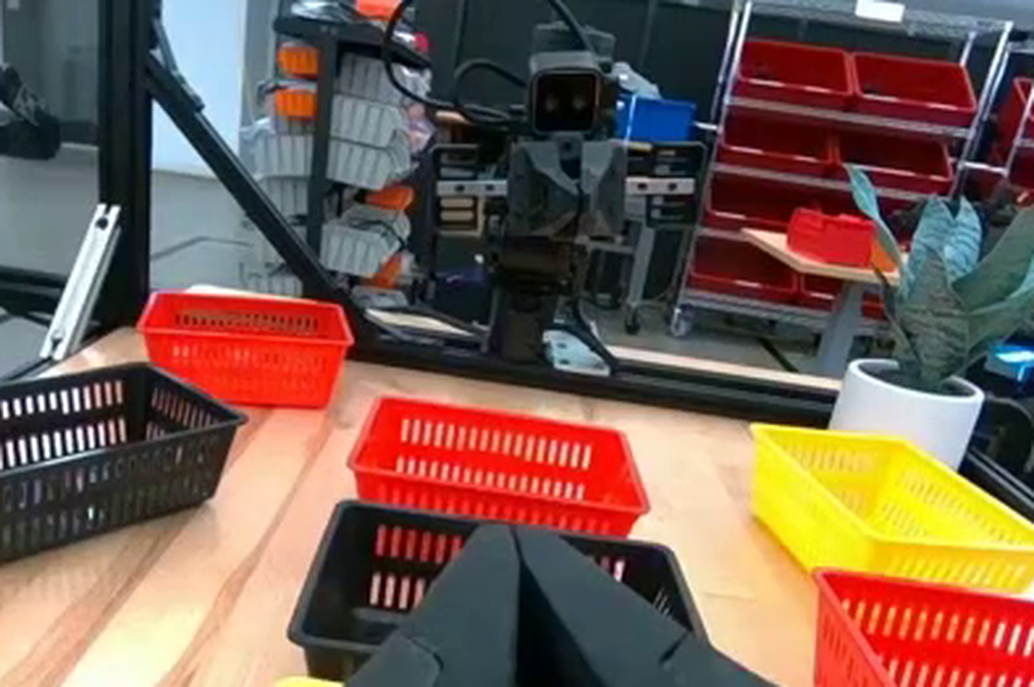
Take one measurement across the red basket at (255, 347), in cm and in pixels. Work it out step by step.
Actual size ~ 13.7 cm
Edges: (149, 344), (346, 356)
Apparent size = sqrt((346 - 149)**2 + (356 - 344)**2) = 197 px
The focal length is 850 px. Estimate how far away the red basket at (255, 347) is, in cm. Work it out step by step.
Distance from the camera = focal length * actual size / apparent size = 850 * 13.7 / 197 = 59.1 cm
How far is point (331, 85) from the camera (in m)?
2.742
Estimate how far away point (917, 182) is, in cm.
383.8
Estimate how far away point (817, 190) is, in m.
4.092
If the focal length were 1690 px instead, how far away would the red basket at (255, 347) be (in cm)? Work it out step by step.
Distance from the camera = focal length * actual size / apparent size = 1690 * 13.7 / 197 = 117.5 cm
